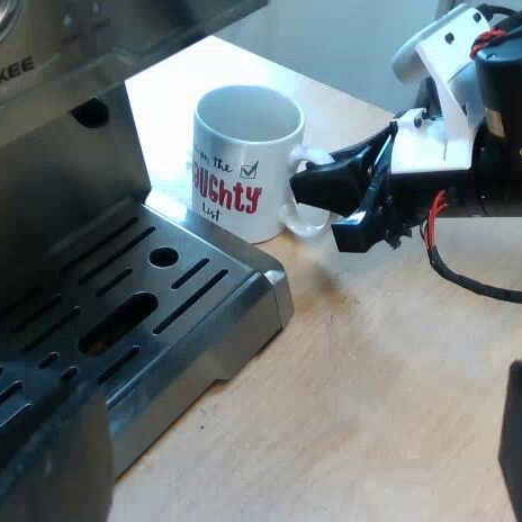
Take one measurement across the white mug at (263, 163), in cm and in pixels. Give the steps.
True size: about 11.5 cm
Opposite edges: (263, 87), (263, 241)
Size in pixels = 241 - 87 = 154 px
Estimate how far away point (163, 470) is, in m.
0.392
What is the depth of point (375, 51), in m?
1.375
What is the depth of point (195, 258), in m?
0.435
